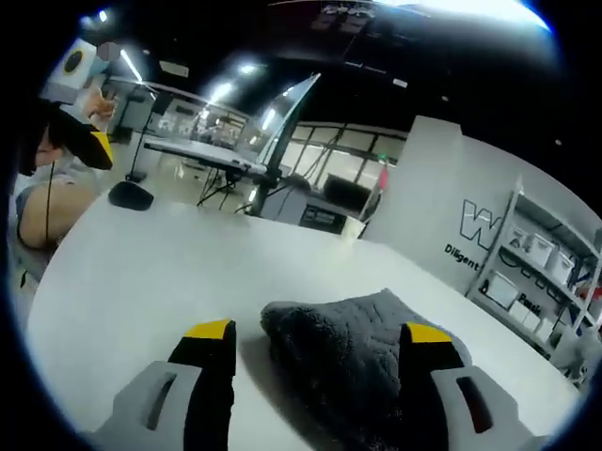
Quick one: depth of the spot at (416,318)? About 19.9 centimetres
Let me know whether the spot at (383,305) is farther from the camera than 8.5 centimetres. Yes
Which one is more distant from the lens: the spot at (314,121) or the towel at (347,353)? The spot at (314,121)
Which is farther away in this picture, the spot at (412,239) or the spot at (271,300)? The spot at (412,239)
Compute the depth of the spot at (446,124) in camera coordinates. About 201.7 centimetres
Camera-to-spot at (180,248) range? About 23.2 centimetres
